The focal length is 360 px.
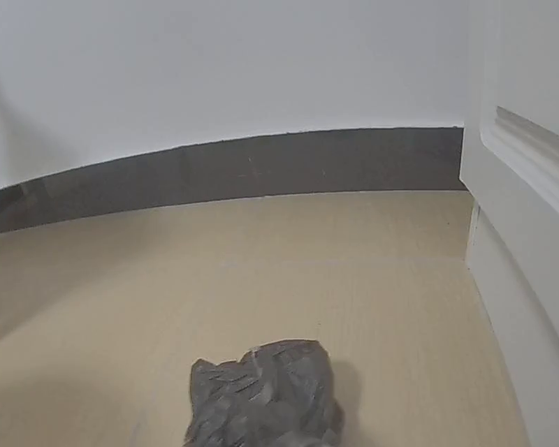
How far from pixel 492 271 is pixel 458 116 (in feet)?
1.012

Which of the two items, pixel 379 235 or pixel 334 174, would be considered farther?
pixel 334 174

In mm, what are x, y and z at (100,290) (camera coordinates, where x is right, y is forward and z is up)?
(-206, 386, -68)

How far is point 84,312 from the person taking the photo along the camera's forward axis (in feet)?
1.151

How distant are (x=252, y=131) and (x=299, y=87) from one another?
9.3 cm

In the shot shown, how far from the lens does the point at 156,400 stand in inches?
8.99

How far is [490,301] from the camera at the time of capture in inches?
9.95

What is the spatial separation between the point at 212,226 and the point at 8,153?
48.5cm

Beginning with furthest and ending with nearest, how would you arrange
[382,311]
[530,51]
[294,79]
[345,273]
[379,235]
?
[294,79] > [379,235] > [345,273] > [382,311] > [530,51]

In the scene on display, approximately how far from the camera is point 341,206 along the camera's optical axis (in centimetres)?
50.0

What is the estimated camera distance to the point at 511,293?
203mm

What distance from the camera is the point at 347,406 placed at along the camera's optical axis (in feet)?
0.662

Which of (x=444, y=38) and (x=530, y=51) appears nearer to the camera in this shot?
(x=530, y=51)

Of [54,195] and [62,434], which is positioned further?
[54,195]

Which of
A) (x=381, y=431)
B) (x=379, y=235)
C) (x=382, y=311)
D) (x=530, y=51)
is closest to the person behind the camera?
(x=530, y=51)

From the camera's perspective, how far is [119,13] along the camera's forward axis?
1.630 feet

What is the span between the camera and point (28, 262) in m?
0.513

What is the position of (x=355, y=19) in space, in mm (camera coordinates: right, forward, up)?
(93, 453, 269)

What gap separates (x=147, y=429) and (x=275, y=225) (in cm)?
30.5

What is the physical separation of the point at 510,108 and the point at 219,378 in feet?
0.743

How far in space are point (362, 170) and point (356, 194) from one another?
0.036 meters

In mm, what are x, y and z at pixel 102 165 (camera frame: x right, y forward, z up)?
(-303, 606, 111)

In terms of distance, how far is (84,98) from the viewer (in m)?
0.564
